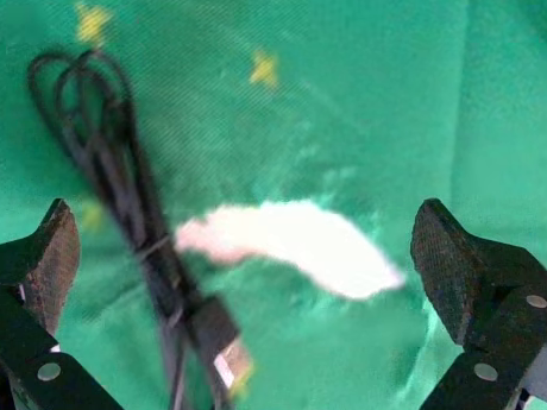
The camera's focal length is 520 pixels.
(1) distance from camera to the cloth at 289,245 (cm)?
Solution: 21.6
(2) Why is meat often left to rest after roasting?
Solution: Resting helps the meat keep more of its juices when it is cut.
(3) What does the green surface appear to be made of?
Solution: Woven fabric
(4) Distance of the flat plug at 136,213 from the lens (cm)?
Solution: 19.0
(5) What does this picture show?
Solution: A bundled black cable with a connector and a curved, pale pinkish-white object lie on green fabric between two dark gripper fingers.
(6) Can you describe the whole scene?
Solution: A green cloth with small yellow marks fills the view, with a tied black cable on the left and a curved, pale object near the middle. Dark gripper fingers reach in from the left and right edges, and the image is somewhat blurry.
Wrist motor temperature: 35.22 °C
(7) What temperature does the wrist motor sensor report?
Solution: The wrist motor temperature is 35.22 °C.
